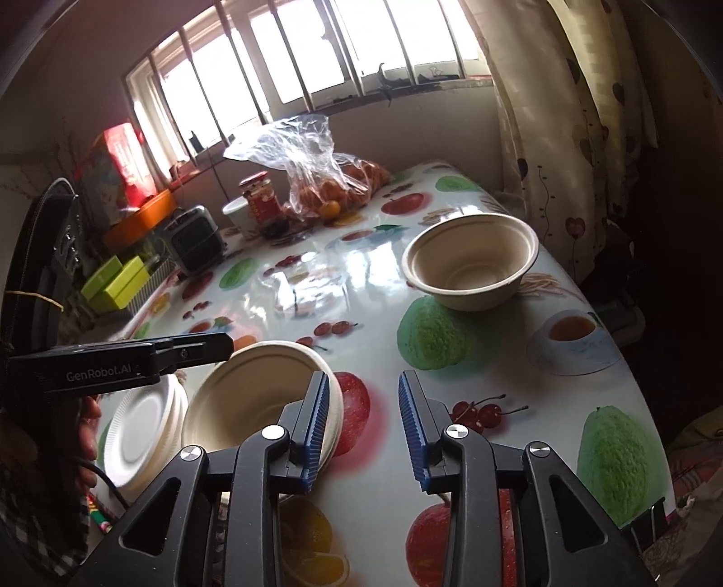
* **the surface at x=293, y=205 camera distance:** 54.1 cm.
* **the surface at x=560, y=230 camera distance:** 41.1 cm.
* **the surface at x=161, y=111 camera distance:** 60.8 cm.
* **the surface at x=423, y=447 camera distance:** 7.3 cm.
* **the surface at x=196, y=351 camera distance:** 14.4 cm.
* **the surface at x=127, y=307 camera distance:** 52.2 cm.
